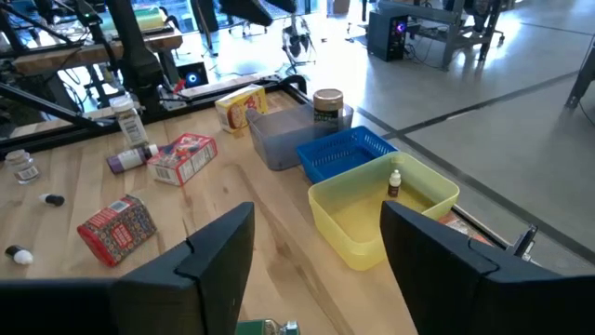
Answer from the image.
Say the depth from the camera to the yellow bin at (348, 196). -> The depth of the yellow bin is 0.487 m.
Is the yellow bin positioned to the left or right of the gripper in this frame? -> In the photo, the yellow bin is found to the right of the gripper.
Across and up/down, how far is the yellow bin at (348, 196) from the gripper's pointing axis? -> The alignment correction needed for the yellow bin at (348, 196) in gripper coordinates is 0.073 m to the right and 0.161 m down.
